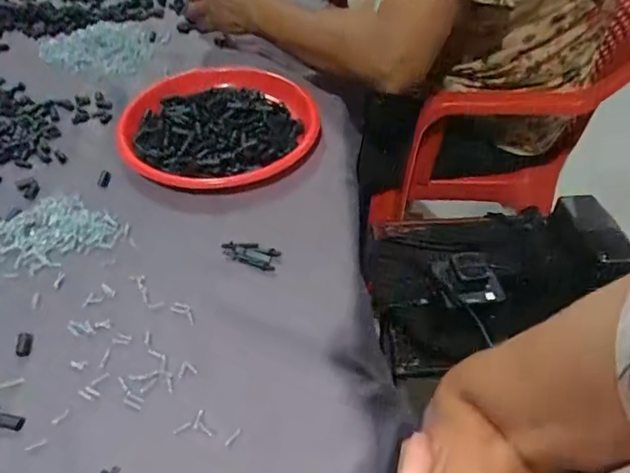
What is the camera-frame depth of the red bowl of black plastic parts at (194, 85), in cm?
57.4
